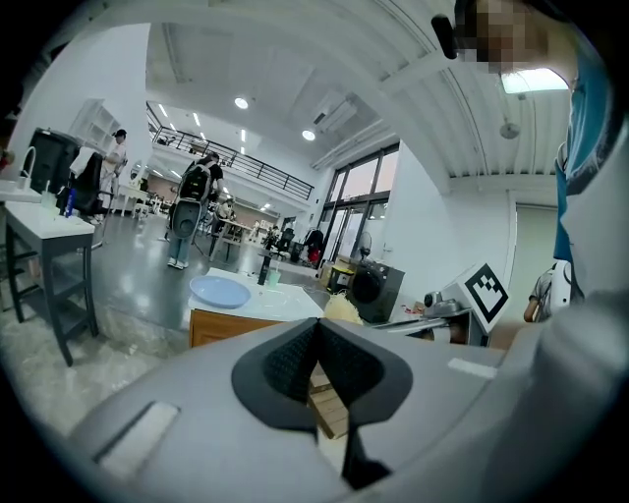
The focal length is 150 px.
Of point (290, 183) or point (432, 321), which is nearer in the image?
point (432, 321)

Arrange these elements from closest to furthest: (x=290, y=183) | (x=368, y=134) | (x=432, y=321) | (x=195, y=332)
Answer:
(x=432, y=321) < (x=195, y=332) < (x=368, y=134) < (x=290, y=183)

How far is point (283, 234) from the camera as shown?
477.5 cm

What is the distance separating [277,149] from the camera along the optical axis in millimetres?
5254

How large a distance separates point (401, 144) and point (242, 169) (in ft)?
17.455

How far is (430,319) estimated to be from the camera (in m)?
0.138

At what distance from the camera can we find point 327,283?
10.062ft

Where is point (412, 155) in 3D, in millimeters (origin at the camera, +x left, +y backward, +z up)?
(-2036, -2557, 1975)

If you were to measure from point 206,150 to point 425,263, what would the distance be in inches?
285.17

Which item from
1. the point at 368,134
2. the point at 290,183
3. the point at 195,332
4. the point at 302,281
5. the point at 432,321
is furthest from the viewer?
the point at 290,183

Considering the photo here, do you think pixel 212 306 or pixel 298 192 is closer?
pixel 212 306

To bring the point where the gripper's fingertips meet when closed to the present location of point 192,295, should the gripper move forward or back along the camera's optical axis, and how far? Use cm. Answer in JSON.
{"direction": "forward", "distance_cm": 30.7}

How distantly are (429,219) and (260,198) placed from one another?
18.641ft

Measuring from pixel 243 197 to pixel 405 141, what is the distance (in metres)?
5.868

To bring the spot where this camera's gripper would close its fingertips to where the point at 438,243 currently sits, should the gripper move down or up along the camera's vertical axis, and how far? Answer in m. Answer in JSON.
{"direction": "up", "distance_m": 0.119}

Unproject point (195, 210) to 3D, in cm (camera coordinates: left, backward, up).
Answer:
(136.9, -135.9, 41.3)

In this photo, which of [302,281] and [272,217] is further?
[272,217]

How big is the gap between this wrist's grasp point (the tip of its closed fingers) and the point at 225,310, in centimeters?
50.7

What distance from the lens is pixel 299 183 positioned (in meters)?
5.926

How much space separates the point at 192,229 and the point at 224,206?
3378 mm

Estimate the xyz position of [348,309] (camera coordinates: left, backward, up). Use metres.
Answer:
(-0.034, -0.154, -0.069)

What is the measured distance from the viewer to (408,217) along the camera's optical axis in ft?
7.960

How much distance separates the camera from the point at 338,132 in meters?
4.449

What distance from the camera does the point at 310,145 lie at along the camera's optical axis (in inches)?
207.61

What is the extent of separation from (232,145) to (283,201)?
3.018m

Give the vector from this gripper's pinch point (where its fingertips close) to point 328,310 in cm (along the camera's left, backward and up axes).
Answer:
(-0.4, -4.0, -1.4)

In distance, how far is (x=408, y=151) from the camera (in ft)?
8.749
